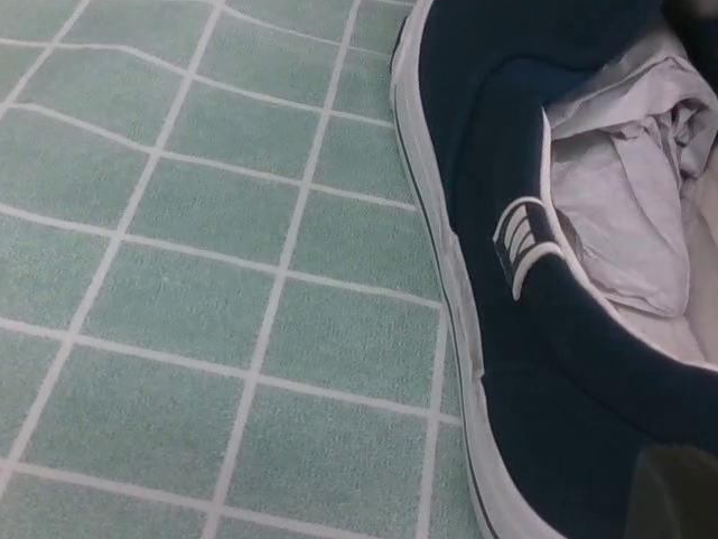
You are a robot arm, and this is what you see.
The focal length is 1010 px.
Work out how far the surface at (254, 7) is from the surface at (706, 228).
20 centimeters.
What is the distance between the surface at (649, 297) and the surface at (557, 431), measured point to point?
8 centimeters.
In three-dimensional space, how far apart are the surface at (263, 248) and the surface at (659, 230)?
11 centimeters.
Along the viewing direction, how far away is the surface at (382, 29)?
40 centimeters.
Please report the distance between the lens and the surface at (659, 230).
28 centimeters.
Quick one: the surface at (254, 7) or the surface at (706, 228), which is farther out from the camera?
The surface at (254, 7).
